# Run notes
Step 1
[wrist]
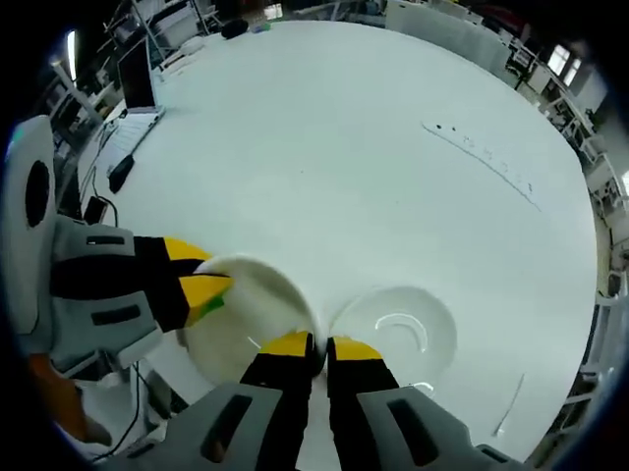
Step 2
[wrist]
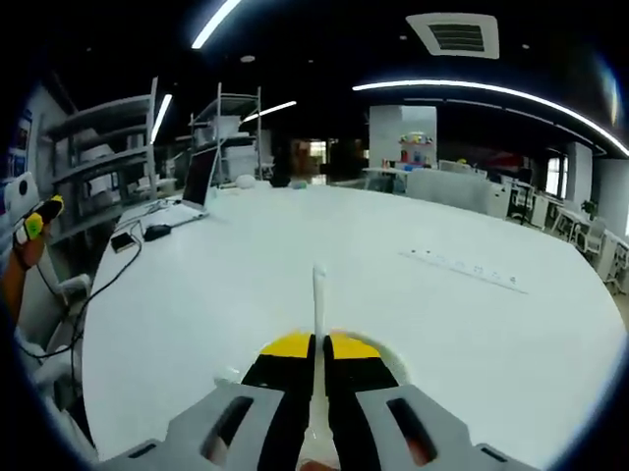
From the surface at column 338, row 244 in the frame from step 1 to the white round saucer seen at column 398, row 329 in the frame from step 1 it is 4.8 inches.
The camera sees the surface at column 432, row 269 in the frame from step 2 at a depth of 13.1 inches.
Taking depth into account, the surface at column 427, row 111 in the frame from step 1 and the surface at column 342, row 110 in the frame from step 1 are 6.4 inches apart.
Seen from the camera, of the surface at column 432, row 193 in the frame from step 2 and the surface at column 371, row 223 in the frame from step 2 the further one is the surface at column 432, row 193 in the frame from step 2.
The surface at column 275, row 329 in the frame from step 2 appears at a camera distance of 8.8 inches.
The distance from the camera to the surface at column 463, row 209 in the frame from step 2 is 32.1 inches.
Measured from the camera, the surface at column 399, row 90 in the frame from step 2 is 143.8 inches away.
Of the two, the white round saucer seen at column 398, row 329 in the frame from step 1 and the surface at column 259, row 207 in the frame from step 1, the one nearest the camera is the white round saucer seen at column 398, row 329 in the frame from step 1.
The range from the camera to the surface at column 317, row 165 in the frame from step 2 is 212.9 inches.
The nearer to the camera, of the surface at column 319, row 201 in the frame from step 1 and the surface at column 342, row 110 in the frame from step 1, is the surface at column 319, row 201 in the frame from step 1.
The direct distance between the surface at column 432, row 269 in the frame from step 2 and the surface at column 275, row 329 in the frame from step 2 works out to 11.1 inches.
